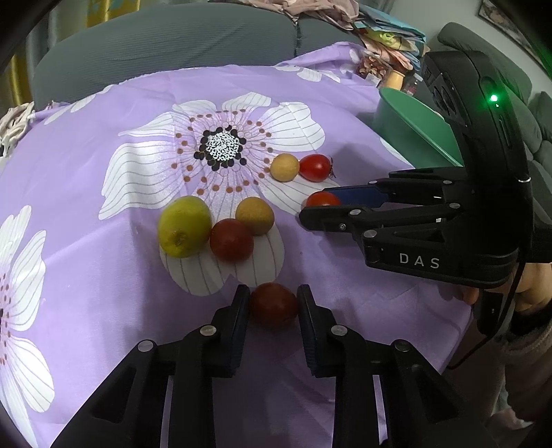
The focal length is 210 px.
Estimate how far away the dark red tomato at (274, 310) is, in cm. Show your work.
Physical span ≈ 2.6 cm
Edges: (274, 282), (274, 329)
Apparent span = 329 - 282 = 47 px
Depth = focal length × physical span / apparent span = 210 × 2.6 / 47 = 11.6 cm
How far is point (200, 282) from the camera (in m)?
0.121
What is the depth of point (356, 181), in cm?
19.6
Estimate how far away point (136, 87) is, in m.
0.251
